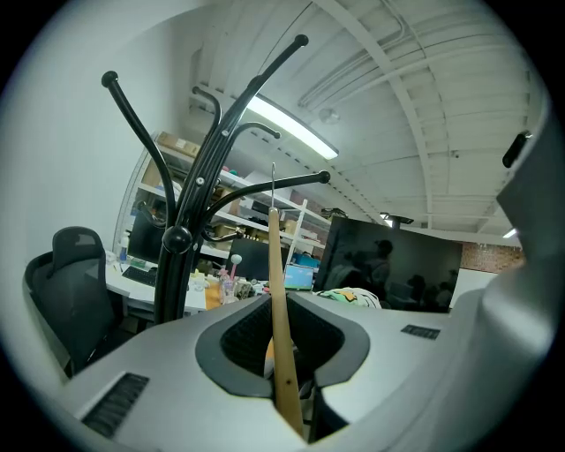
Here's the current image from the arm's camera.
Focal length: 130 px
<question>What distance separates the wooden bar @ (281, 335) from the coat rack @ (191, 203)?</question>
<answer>Around 198 millimeters.</answer>
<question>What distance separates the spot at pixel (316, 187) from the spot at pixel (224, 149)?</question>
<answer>Around 3004 millimeters.</answer>
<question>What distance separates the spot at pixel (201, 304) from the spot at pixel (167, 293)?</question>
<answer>Around 873 millimeters.</answer>
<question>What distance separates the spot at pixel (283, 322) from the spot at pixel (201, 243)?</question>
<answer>Around 1195 millimeters.</answer>
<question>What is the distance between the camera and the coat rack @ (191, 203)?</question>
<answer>Around 175 millimeters.</answer>
